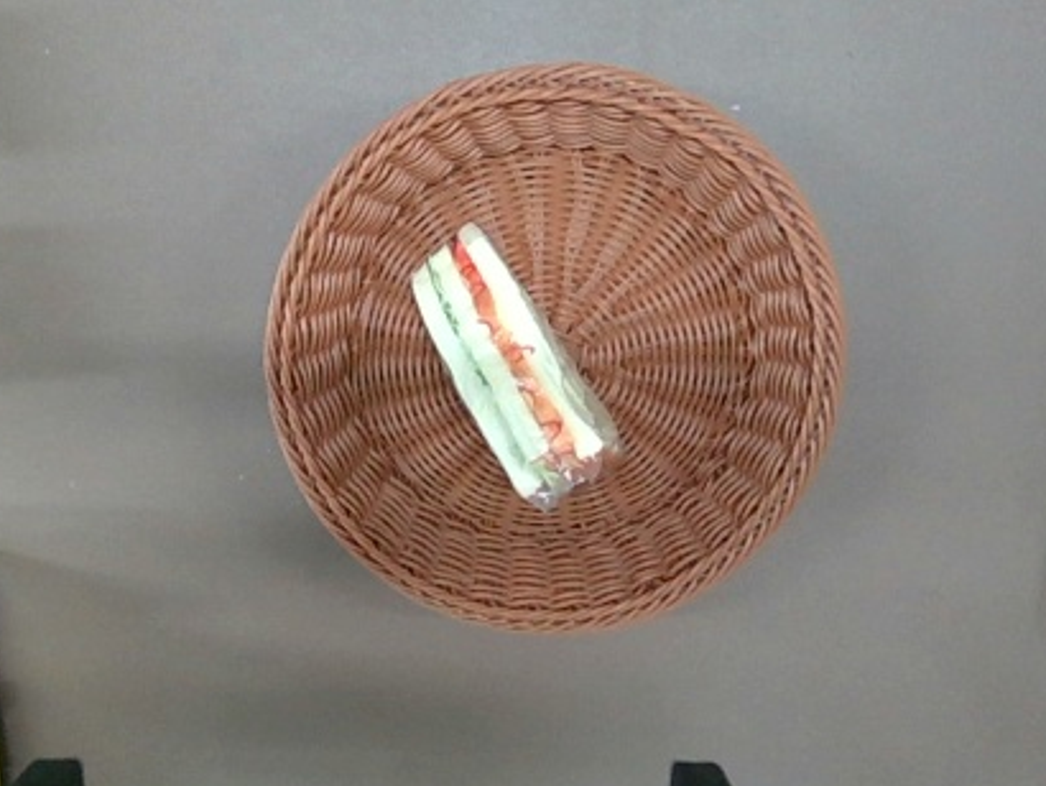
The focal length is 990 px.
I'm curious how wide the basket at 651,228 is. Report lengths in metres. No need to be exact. The true width of the basket at 651,228 is 0.29 metres.
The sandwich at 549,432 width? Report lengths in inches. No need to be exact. A gripper closing on the sandwich at 549,432 needs an opening of about 2 inches.
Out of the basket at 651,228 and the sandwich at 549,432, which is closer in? Between the basket at 651,228 and the sandwich at 549,432, the one more in the foreground is the sandwich.
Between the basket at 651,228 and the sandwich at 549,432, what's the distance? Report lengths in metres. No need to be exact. Straight-line distance, the basket at 651,228 to the sandwich at 549,432: 0.15 metres.
